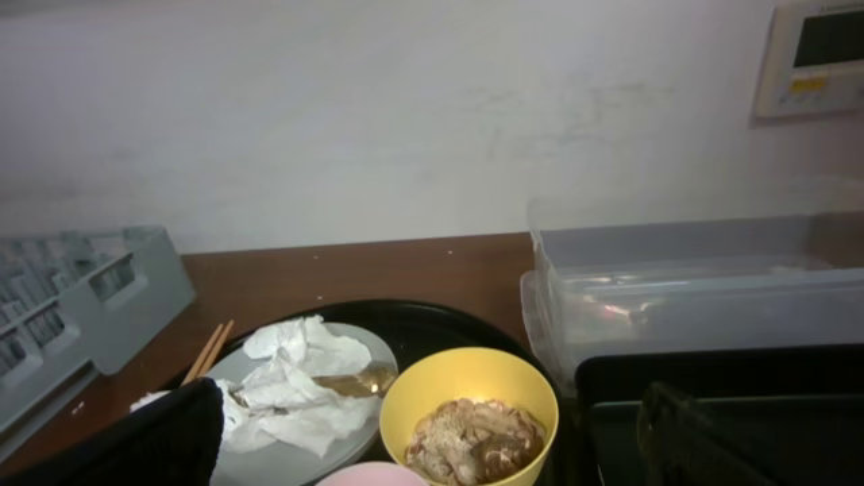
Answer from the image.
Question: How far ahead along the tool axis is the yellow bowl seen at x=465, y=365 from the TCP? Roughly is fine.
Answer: 20 cm

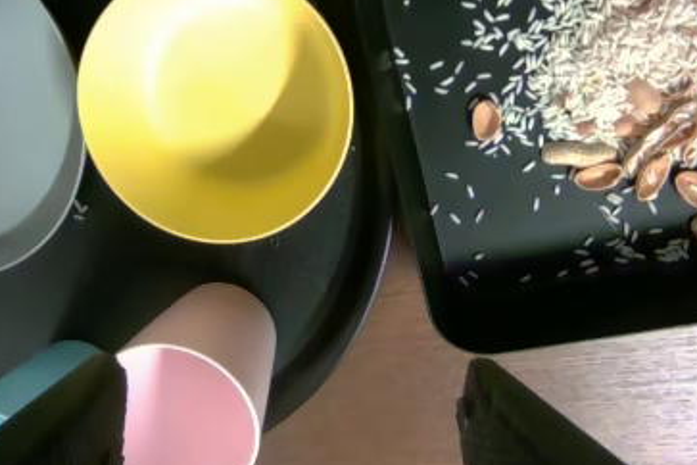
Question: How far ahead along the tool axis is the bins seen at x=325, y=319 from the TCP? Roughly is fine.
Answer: 19 cm

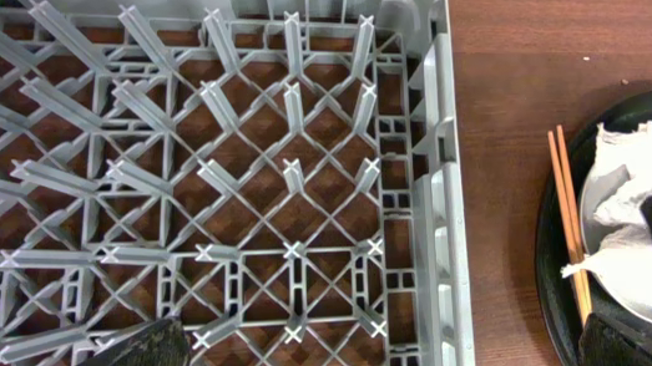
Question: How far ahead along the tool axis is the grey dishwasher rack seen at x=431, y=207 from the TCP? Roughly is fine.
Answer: 20 cm

